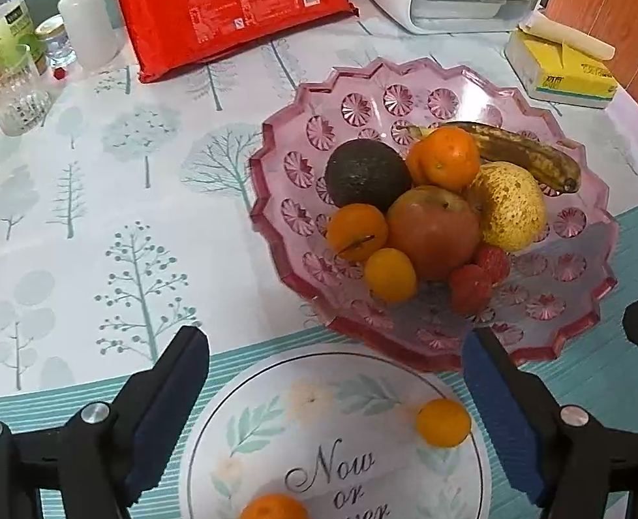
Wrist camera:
the spot at pixel <473, 347>/the spot at pixel <341, 200> farther from lens:
The spot at pixel <341, 200>
closer to viewer the spot at pixel <190, 516> vs the spot at pixel <312, 4>:
The spot at pixel <190, 516>
measured depth of the spot at pixel <409, 111>:
13.4 in
the spot at pixel <328, 153> observed depth:
12.4 in
the spot at pixel <29, 72> camera range:
13.4 in
